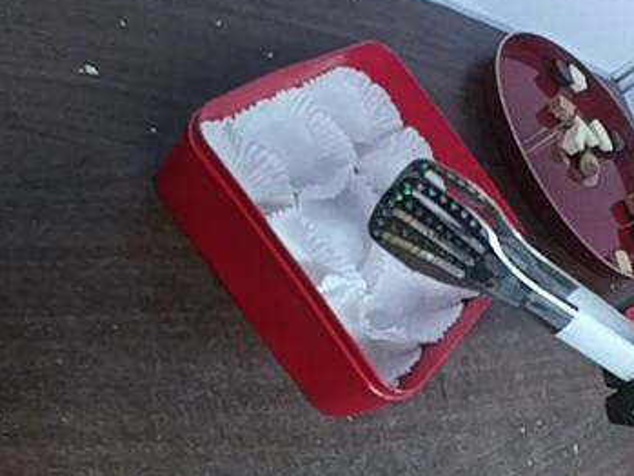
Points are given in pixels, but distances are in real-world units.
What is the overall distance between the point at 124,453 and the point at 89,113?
0.19m

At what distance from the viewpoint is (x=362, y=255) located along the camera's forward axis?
0.38m

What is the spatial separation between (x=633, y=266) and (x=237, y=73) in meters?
0.46

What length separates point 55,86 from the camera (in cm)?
32.7

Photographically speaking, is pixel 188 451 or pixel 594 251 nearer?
pixel 188 451

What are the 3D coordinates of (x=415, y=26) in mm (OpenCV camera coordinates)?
(93, -202, 556)

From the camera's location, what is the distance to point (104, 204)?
31.6 centimetres

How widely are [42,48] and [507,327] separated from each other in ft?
1.24

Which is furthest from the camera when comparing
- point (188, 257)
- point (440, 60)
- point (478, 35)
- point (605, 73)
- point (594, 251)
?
point (605, 73)

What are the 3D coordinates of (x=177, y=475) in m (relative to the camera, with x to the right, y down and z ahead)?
(-0.068, 0.114, 0.277)

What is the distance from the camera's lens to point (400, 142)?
423 millimetres

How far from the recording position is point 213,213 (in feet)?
1.02

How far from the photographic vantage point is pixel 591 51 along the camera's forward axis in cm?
78.8

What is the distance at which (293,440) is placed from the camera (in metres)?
0.32

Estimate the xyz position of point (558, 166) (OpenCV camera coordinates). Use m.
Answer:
(0.246, -0.074, 0.589)

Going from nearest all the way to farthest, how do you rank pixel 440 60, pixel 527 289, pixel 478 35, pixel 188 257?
pixel 527 289 → pixel 188 257 → pixel 440 60 → pixel 478 35

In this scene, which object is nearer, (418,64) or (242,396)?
(242,396)

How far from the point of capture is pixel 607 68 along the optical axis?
0.83m

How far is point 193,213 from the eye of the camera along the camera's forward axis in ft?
1.05

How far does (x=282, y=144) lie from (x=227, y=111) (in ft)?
0.16

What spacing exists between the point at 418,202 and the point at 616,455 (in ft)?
1.14

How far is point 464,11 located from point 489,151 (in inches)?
8.25

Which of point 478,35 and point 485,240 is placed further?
point 478,35
